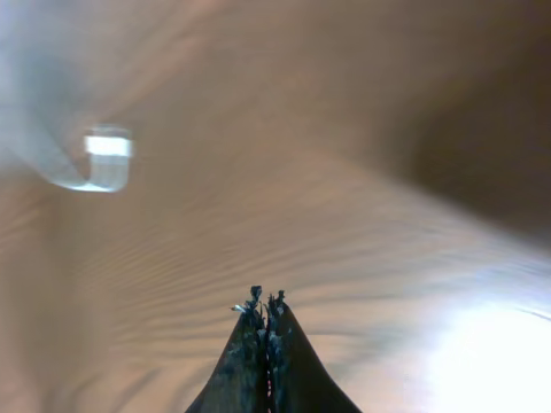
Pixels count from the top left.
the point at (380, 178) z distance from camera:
15.5 centimeters
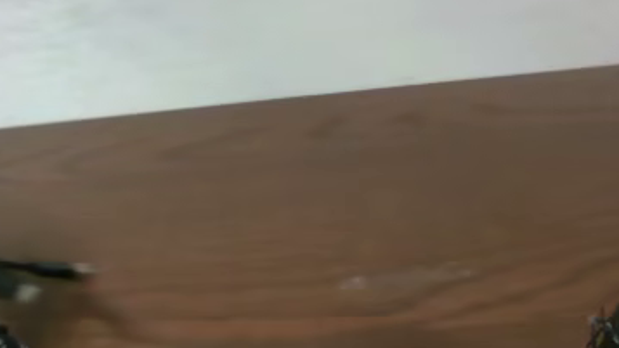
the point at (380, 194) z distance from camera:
43.4 centimeters
